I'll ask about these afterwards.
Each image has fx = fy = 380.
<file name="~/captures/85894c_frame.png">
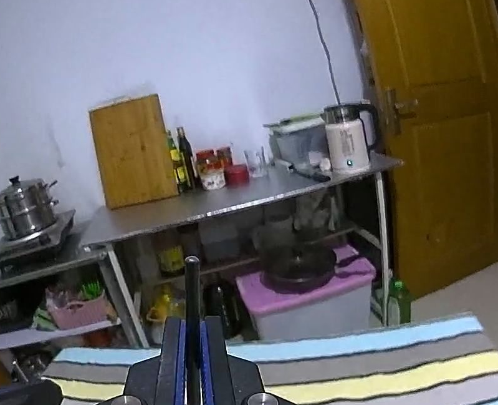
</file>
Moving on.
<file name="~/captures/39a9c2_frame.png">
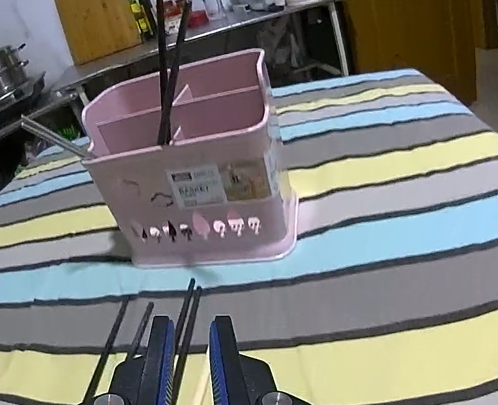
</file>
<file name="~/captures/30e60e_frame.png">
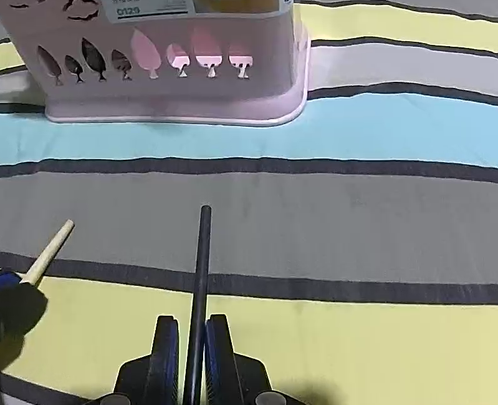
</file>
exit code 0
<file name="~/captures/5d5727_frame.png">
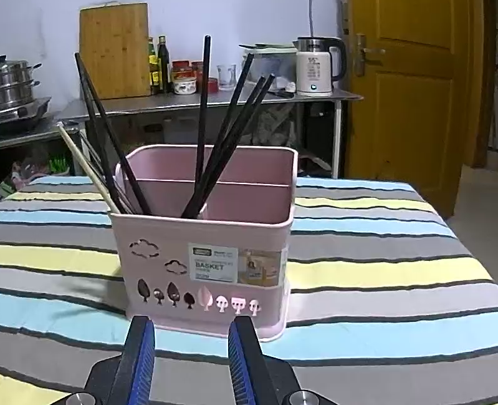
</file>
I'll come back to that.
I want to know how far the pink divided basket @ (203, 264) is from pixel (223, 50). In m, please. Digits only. 1.6
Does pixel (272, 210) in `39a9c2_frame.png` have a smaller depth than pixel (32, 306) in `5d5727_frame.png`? yes
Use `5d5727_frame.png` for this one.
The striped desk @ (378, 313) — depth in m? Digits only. 0.3
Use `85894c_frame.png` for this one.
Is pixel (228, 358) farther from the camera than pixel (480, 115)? no
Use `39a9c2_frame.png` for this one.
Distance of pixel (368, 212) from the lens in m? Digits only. 0.3
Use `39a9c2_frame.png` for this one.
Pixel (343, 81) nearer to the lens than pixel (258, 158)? no
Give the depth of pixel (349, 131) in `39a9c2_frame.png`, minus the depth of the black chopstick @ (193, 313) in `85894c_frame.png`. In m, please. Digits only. 0.3
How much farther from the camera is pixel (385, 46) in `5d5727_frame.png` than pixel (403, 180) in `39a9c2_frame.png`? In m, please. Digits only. 1.2
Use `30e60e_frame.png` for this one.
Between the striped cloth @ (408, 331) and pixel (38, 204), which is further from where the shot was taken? pixel (38, 204)
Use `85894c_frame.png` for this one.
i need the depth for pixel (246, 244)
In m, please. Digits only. 1.7
